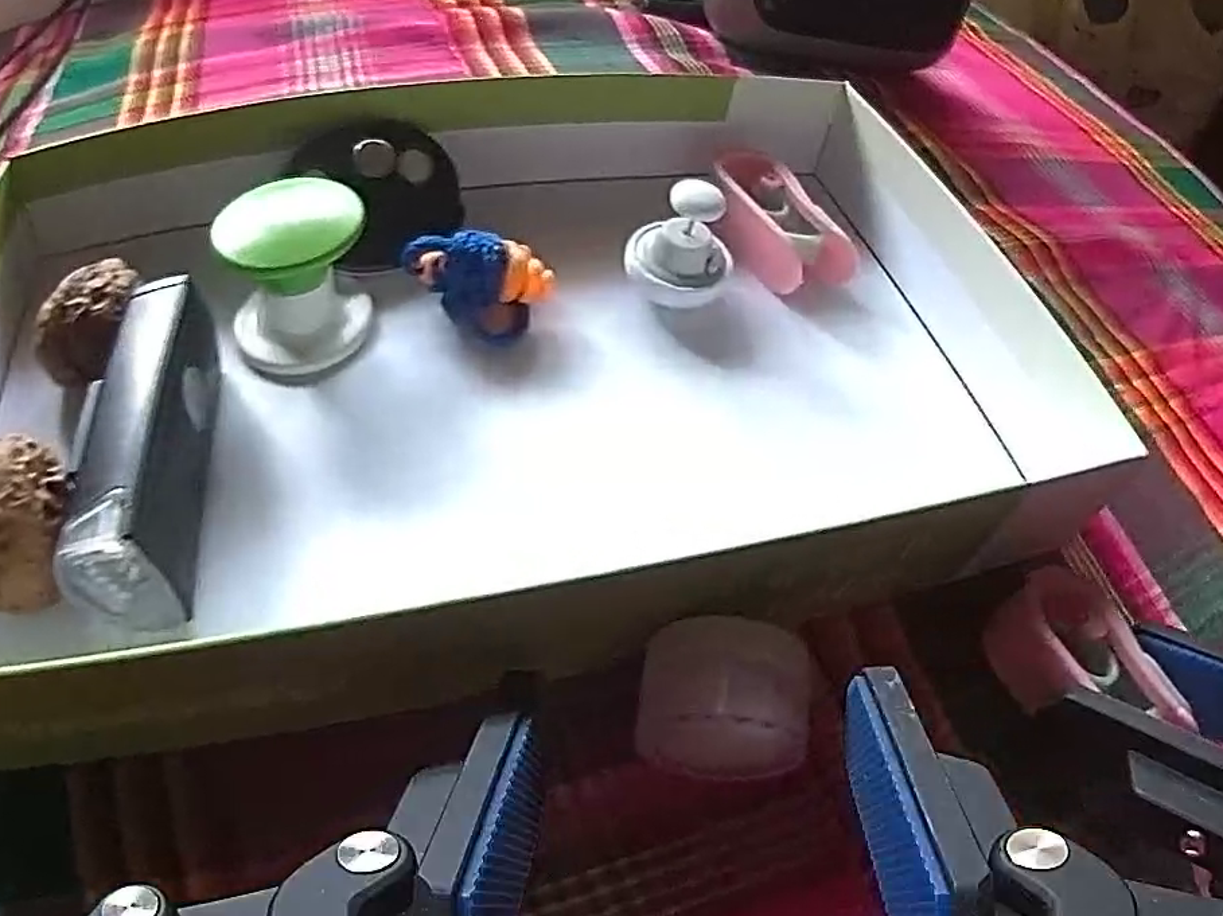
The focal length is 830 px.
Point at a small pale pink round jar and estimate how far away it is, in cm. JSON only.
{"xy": [727, 690], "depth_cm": 11.8}
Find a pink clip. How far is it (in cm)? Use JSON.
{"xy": [787, 222], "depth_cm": 21.2}
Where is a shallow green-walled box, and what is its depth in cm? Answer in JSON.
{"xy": [377, 670], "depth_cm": 11.2}
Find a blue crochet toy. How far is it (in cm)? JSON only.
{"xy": [485, 279], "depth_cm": 17.3}
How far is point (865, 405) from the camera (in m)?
0.19
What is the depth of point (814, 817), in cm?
13.3
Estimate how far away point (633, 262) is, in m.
0.19
